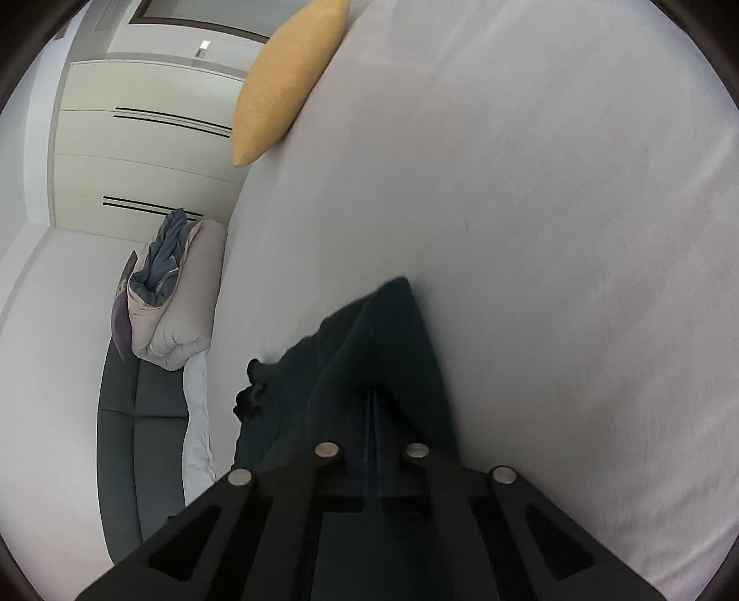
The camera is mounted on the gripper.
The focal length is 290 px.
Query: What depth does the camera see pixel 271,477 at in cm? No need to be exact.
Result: About 7 centimeters from the camera.
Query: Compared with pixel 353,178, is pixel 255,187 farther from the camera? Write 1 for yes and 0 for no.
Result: 1
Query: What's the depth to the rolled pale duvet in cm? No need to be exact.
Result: The camera is 95 centimeters from the rolled pale duvet.
